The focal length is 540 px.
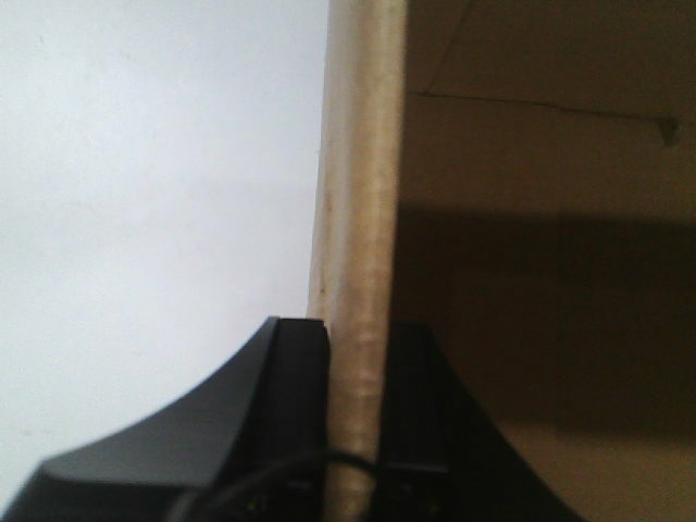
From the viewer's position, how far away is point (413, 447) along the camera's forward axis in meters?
0.08

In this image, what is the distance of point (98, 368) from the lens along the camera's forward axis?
371 millimetres

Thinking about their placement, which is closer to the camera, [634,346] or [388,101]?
[388,101]

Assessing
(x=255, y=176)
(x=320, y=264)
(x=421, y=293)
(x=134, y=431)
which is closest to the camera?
(x=134, y=431)

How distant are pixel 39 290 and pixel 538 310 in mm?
347

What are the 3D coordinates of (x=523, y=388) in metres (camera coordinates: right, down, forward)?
(0.114, 0.093, 0.324)

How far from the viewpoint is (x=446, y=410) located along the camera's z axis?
8.7 centimetres

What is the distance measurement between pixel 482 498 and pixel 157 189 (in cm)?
39.4

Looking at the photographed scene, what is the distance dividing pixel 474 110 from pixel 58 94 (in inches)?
13.12

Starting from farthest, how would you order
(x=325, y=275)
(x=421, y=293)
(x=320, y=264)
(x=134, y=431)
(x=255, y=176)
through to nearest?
(x=255, y=176), (x=421, y=293), (x=320, y=264), (x=325, y=275), (x=134, y=431)

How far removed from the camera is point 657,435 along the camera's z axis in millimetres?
320

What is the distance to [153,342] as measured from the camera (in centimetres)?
37.9

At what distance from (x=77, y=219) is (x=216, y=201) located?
0.10 m

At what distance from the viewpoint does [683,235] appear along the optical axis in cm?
35.2

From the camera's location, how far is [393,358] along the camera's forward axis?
0.323 ft

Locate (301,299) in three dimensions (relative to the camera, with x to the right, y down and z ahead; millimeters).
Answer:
(-26, 48, 394)

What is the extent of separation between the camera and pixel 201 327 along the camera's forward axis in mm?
384

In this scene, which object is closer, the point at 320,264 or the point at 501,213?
the point at 320,264

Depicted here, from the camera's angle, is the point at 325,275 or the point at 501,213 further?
the point at 501,213

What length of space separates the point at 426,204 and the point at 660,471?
0.21 metres

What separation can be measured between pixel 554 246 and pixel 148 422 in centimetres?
31.9

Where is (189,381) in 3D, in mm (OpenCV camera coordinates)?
(-102, 102, 370)

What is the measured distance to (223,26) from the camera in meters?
0.48
